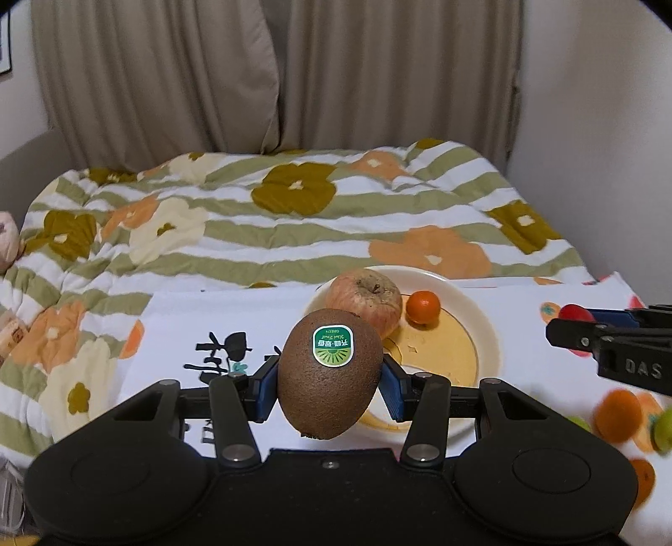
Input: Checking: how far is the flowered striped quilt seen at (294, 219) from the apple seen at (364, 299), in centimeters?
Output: 60 centimeters or so.
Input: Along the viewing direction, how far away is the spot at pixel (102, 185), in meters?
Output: 0.97 meters or so.
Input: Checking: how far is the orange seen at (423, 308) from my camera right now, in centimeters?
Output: Around 30 centimeters.
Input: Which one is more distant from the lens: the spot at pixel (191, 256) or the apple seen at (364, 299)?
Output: The spot at pixel (191, 256), by depth.
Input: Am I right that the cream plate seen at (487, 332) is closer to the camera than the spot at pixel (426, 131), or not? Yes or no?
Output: yes
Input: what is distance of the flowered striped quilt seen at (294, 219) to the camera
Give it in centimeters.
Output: Roughly 81 centimeters from the viewpoint.
